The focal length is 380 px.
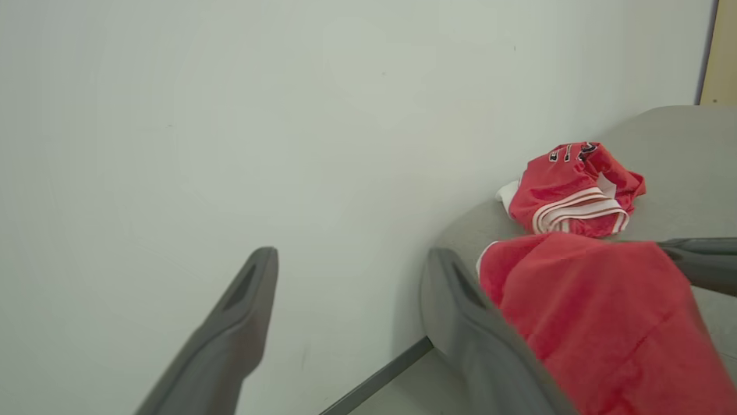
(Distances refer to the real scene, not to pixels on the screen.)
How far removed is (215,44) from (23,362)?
15.98 inches

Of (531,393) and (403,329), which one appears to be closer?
(531,393)

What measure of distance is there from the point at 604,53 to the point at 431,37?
24.70 inches

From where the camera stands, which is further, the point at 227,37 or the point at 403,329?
the point at 403,329

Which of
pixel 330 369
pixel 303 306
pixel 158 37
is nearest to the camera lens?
pixel 158 37

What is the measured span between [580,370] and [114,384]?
0.513 metres

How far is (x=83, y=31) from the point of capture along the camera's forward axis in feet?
1.155

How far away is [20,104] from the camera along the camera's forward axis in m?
0.338

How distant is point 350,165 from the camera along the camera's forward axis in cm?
59.3

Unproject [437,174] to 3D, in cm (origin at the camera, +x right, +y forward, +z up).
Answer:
(13.2, 71.9, 6.1)

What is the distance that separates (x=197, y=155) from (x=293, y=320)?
296mm

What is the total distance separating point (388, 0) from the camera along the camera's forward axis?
0.553 meters

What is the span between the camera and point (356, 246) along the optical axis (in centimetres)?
64.1

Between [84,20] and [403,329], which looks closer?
[84,20]

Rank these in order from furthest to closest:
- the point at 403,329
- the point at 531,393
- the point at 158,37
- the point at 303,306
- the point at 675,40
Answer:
the point at 675,40, the point at 403,329, the point at 303,306, the point at 158,37, the point at 531,393

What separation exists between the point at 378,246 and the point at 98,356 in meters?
0.426

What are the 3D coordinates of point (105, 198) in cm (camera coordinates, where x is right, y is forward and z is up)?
(-28.2, 40.2, 0.9)

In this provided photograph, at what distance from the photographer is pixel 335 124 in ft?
1.825

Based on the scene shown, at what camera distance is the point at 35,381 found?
40.0 cm

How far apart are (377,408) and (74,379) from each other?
0.501 m

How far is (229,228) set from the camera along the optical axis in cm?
49.8

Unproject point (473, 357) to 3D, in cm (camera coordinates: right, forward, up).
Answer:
(2.2, 8.2, -3.2)

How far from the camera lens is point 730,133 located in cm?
81.5
